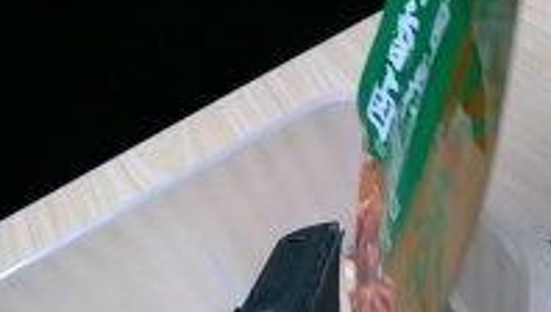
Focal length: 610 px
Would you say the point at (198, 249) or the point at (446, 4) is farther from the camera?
point at (198, 249)
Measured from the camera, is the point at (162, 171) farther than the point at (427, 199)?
Yes.
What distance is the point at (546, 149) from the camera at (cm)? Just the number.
32.7
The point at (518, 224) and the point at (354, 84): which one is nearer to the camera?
point at (518, 224)
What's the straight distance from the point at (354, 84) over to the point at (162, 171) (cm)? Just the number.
14.1
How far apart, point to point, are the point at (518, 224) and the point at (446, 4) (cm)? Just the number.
16.6
